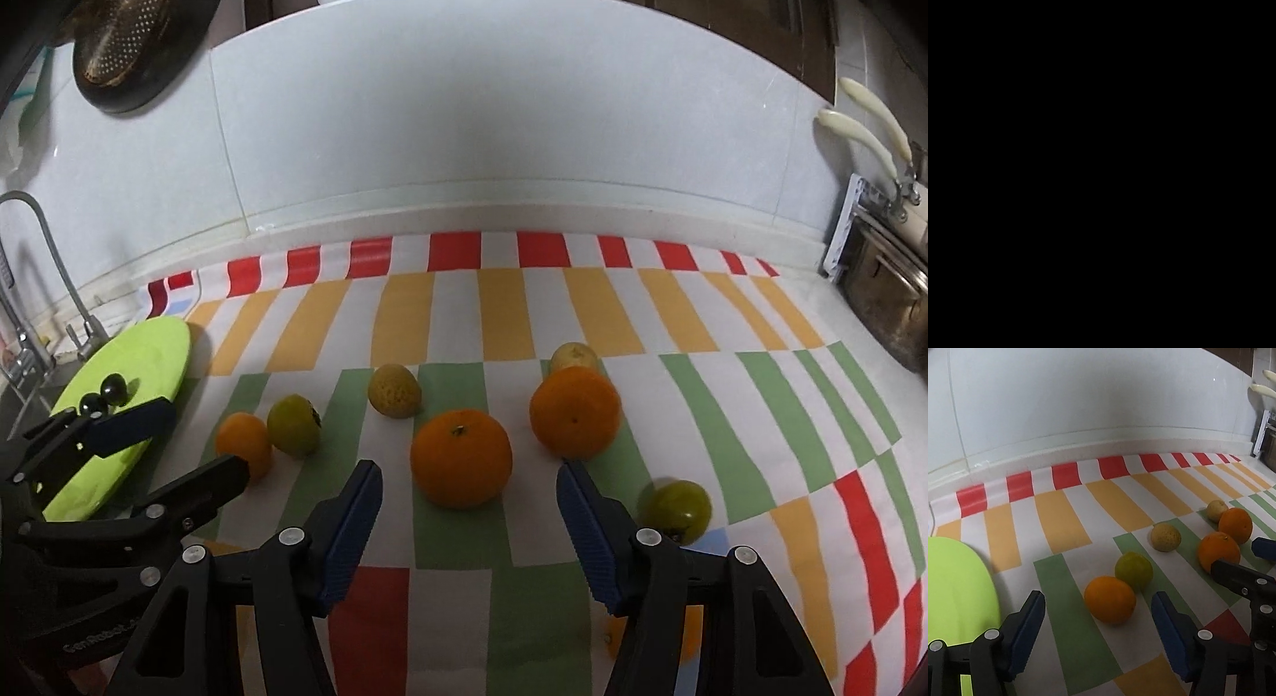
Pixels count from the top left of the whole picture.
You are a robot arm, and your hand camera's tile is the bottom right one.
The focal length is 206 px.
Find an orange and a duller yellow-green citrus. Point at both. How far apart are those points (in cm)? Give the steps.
Orange: pixel (1109, 599), depth ≈ 12.4 cm
Duller yellow-green citrus: pixel (1134, 571), depth ≈ 14.3 cm
Gap in the image plane ≈ 2.4 cm
Depth gap = 14.3 − 12.4 = 1.9 cm
Straight-line distance = √(gap in the image plane² + depth gap²) = √(2.4² + 1.9²) = 3.1 cm
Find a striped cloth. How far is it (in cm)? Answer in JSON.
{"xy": [1067, 522], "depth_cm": 21.4}
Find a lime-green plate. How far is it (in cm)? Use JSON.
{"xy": [933, 575], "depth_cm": 14.4}
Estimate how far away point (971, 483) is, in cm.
22.8
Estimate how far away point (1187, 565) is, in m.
0.174
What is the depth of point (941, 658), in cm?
5.2
